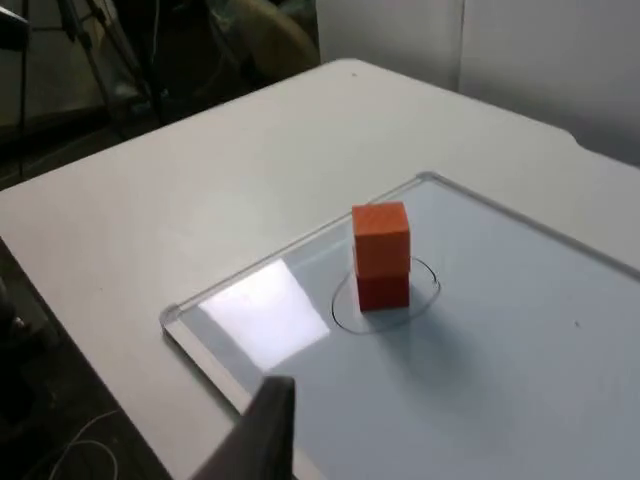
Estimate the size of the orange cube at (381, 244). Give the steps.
Actual size ≈ 6.8 cm
Edge pixels: (379, 204), (383, 276)
Size in the image = √((383 − 379)² + (276 − 204)²) = 72 px
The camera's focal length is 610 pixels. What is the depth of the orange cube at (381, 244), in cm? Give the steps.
Depth = focal length × actual size ÷ size in the image = 610 × 6.8 ÷ 72 = 57.6 cm
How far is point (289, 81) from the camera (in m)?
1.104
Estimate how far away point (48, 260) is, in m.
0.726
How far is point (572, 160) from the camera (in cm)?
81.0
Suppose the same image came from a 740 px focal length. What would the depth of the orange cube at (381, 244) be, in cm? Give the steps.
Depth = focal length × actual size ÷ size in the image = 740 × 6.8 ÷ 72 = 69.9 cm
